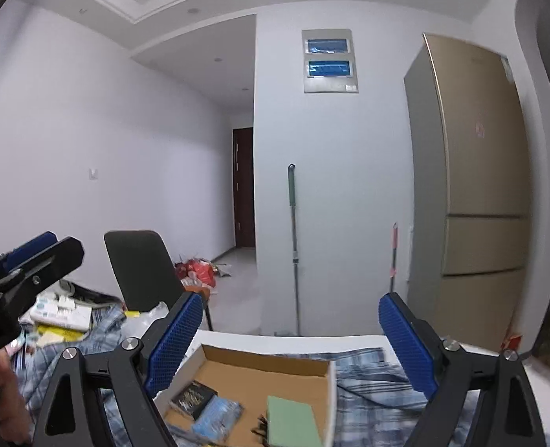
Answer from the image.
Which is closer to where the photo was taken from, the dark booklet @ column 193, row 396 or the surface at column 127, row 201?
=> dark booklet @ column 193, row 396
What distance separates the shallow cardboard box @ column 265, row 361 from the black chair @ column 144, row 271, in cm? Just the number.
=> 79.6
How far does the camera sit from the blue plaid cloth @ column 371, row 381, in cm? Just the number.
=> 29.5
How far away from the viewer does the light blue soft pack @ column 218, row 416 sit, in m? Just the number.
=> 0.240
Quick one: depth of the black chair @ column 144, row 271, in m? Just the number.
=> 0.935
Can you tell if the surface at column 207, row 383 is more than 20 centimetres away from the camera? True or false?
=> true
